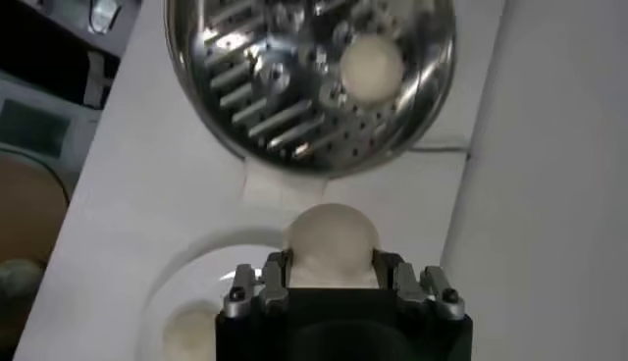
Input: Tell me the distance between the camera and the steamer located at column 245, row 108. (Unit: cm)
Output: It's about 36.7 cm away.
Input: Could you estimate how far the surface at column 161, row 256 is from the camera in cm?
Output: Close to 48.1 cm.
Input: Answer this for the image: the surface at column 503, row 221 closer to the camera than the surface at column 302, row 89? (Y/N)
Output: N.
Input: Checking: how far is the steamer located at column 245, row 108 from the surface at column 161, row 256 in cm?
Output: roughly 27.0 cm
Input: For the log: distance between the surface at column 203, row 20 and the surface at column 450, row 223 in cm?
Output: Approximately 48.4 cm.
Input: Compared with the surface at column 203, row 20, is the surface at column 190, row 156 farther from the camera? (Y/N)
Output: Y.
